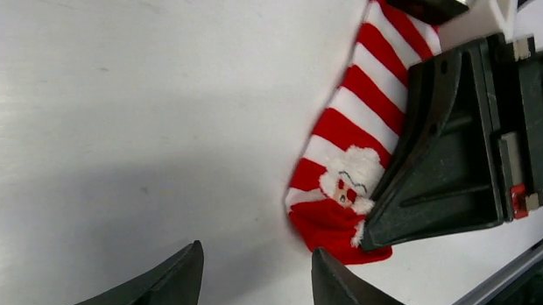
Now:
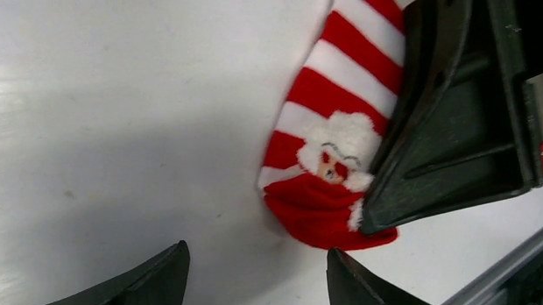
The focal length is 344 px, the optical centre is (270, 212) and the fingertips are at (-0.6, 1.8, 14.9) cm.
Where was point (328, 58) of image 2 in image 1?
[347, 102]
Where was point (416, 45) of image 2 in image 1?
[416, 98]
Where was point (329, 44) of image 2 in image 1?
[349, 91]
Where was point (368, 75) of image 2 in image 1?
[378, 118]
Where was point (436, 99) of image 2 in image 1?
[430, 145]
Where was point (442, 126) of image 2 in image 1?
[434, 166]
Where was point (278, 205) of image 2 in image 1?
[300, 221]
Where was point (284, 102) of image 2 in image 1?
[311, 135]
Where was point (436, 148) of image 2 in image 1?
[428, 183]
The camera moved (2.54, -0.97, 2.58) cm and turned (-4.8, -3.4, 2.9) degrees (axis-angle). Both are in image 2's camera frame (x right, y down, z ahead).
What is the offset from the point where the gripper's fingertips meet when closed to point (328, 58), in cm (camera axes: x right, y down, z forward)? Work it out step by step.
Same point in image 1: (347, 102)
Lens distortion: small
Without the rotation = (347, 102) rotated by (4.8, 3.4, -2.9) degrees = (365, 63)
Shift in x = 365 - 328 = 37 px
Pixels from centre = 365 - 270 = 95 px
Depth = (focal length * move right - pixels from centre * move ahead) / shift = (344 * 2.54 - 95 * 2.58) / 37 = (873.76 - 245.1) / 37 = 628.66 / 37 = 17.0 cm
Right of the camera = (x - centre x) * depth / focal length = (328 - 270) * 17.0 / 344 = 2.9 cm
Down from the camera = (y - centre y) * depth / focal length = (58 - 212) * 17.0 / 344 = -7.6 cm
Offset = (right, down, depth) - fingertips = (2.9, -7.6, 17.0) - (-0.6, 1.8, 14.9) = (3.5, -9.4, 2.1) cm
Between the fingers? no
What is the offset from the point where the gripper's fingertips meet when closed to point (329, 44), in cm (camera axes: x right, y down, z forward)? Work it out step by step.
Same point in image 1: (349, 91)
Lens distortion: small
Without the rotation = (349, 91) rotated by (4.8, 3.4, -2.9) degrees = (367, 51)
Shift in x = 367 - 329 = 38 px
Pixels from centre = 367 - 270 = 97 px
Depth = (focal length * move right - pixels from centre * move ahead) / shift = (344 * 2.54 - 97 * 2.58) / 38 = (873.76 - 250.26) / 38 = 623.5 / 38 = 16.4 cm
Right of the camera = (x - centre x) * depth / focal length = (329 - 270) * 16.4 / 344 = 2.8 cm
Down from the camera = (y - centre y) * depth / focal length = (44 - 212) * 16.4 / 344 = -8.0 cm
Offset = (right, down, depth) - fingertips = (2.8, -8.0, 16.4) - (-0.6, 1.8, 14.9) = (3.4, -9.8, 1.5) cm
Between the fingers? no
